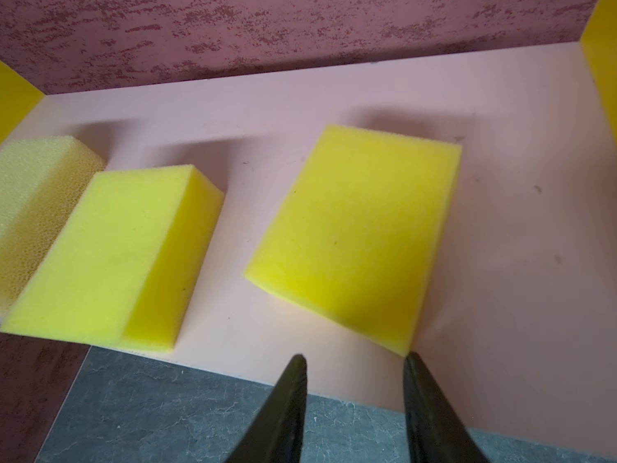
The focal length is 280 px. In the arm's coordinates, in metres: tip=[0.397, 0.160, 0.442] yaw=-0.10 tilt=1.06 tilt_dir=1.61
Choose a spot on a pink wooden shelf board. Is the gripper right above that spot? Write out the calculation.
Pink wooden shelf board: pixel (516, 229)
Where the gripper would land: (361, 376)
Error right in the picture ~ 0.075 m
Error up in the picture ~ 0.055 m
Picture right, in the arm's axes = (cos(yaw), sin(yaw)) = (cos(-0.10), sin(-0.10)) = (0.995, -0.100)
Picture up, in the arm's axes = (-sin(yaw), cos(yaw)) = (0.100, 0.995)
Move = error right * picture right + error up * picture up = 0.075 * (0.995, -0.100) + 0.055 * (0.100, 0.995) = (0.080, 0.047) m
Target = tip + move = (0.397, 0.160) + (0.080, 0.047) = (0.477, 0.207) m
Length of the move = sqrt(0.080**2 + 0.047**2) = 0.093 m
Lined up (within 0.02 m)? 0.093 >= 0.02, so no
